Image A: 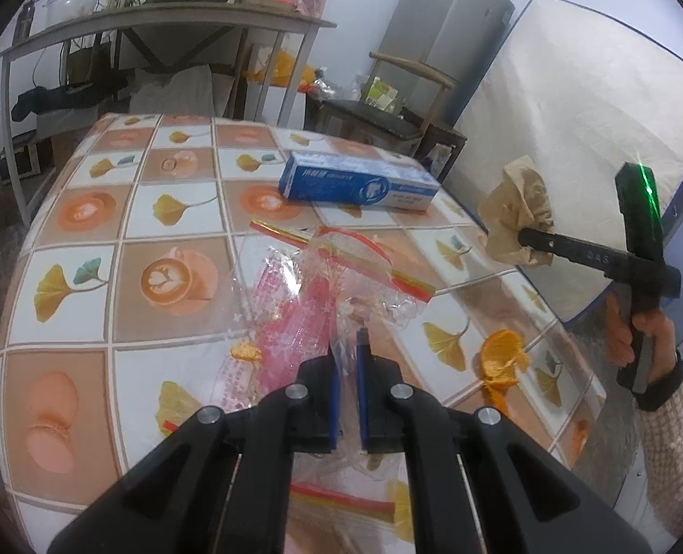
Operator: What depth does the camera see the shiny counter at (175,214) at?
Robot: about 22.9 cm
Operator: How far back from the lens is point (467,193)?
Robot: about 166.8 cm
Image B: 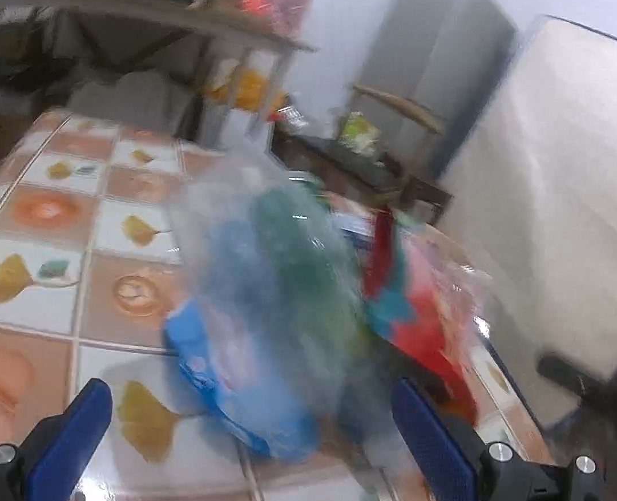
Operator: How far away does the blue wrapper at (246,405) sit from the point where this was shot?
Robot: about 20.8 cm
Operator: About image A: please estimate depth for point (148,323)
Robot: about 15.3 cm
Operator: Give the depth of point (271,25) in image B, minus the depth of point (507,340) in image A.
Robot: 67.3 cm
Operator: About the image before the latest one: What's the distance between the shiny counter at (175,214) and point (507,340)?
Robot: about 31.5 cm
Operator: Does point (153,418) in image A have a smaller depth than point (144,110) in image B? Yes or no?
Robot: yes
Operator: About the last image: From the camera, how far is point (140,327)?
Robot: about 22.1 cm
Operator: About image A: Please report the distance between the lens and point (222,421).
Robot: about 6.9 cm
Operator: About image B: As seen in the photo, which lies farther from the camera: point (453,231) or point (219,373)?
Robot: point (453,231)
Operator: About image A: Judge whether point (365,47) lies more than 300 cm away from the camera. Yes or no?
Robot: no
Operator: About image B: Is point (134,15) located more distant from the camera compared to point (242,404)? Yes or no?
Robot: yes
